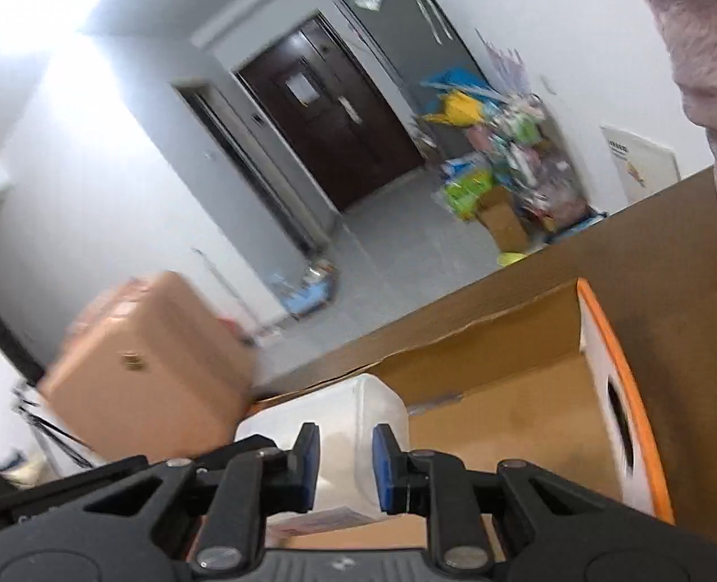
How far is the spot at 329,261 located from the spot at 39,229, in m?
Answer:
Around 2.43 m.
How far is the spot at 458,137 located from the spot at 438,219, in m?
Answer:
Around 0.62 m.
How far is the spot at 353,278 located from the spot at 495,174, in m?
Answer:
Around 1.22 m.
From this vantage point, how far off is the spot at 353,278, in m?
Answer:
Around 2.97 m.
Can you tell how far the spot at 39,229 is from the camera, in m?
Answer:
Around 2.65 m.
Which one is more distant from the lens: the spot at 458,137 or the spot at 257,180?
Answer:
The spot at 257,180.
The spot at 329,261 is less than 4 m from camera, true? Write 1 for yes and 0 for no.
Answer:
1
